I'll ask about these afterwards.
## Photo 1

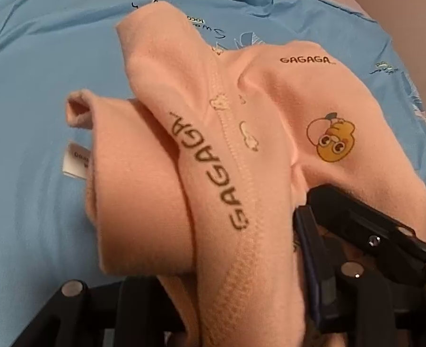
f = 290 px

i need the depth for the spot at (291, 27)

56.7 cm

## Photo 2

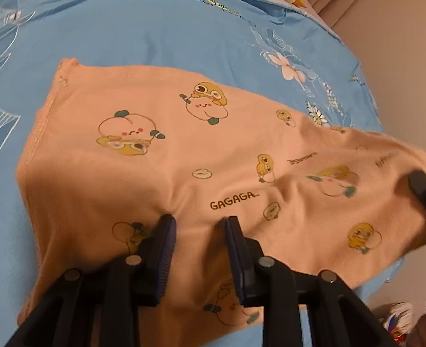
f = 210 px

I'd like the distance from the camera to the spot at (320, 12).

103.4 cm

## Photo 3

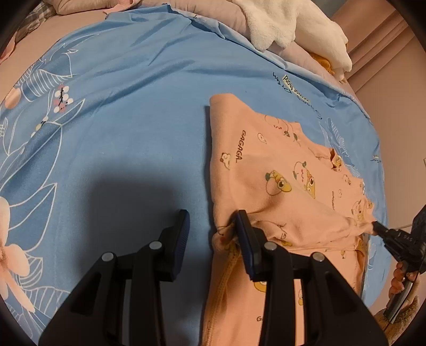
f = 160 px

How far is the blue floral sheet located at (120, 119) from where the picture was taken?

11.8 cm

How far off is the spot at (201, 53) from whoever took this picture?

19.5 cm

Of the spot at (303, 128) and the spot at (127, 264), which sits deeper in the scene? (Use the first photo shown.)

the spot at (303, 128)

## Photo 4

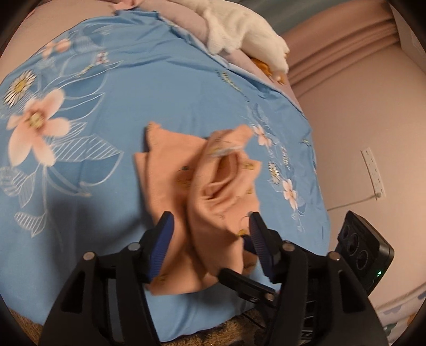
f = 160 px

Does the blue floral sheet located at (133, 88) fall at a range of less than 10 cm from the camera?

no

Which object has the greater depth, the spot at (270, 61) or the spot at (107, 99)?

the spot at (270, 61)

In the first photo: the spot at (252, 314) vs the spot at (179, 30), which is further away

the spot at (179, 30)

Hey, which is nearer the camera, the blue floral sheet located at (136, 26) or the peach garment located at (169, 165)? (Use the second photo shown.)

the peach garment

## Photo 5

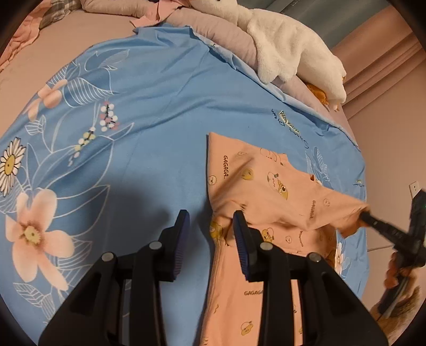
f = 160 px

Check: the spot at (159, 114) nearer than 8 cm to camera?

no

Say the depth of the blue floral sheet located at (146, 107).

19.0 cm

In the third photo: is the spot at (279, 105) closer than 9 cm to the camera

no

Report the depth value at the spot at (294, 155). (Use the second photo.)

18.7 cm

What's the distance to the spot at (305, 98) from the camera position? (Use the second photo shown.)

30.7 cm

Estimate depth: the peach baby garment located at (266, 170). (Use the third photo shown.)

13.3 cm

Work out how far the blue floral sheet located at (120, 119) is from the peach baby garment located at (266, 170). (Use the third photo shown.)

13.3 cm

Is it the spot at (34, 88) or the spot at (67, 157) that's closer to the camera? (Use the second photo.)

the spot at (67, 157)

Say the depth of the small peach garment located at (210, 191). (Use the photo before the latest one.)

17.6 cm

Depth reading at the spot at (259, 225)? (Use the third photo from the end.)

11.5 cm

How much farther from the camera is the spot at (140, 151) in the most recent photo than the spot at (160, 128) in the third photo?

3.8 cm

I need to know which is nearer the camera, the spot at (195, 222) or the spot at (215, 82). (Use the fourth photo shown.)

the spot at (195, 222)

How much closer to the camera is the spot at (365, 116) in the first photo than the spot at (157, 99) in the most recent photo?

7.3 cm

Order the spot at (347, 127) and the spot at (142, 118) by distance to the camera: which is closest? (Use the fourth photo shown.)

the spot at (142, 118)

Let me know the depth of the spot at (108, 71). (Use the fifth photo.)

16.6 cm

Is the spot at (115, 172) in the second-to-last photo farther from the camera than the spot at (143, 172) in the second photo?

yes

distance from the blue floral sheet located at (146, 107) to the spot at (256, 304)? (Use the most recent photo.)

29.7 cm

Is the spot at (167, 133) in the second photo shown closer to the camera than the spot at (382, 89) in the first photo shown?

yes

